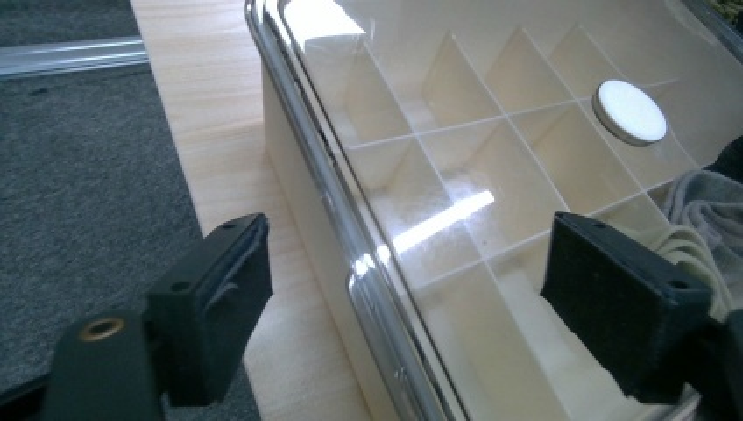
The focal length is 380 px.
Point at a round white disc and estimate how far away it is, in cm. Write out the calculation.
Pixel: (628, 111)
Endpoints: (600, 85), (655, 140)
Span in pixels = √((655 − 600)² + (140 − 85)²) = 78 px
Real span ≈ 3.4 cm
Depth = focal length × real span ÷ span in pixels = 380 × 3.4 ÷ 78 = 16.6 cm
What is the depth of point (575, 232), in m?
0.084
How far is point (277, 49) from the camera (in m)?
0.133
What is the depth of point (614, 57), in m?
0.289
